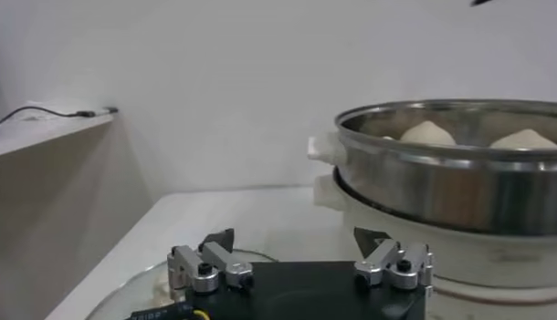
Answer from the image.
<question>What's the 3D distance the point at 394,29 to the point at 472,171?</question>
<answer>about 48.8 cm</answer>
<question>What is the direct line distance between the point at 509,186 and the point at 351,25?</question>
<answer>about 49.8 cm</answer>
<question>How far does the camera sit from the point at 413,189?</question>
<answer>about 26.5 cm</answer>
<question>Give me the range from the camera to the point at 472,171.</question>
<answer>about 23.4 cm</answer>
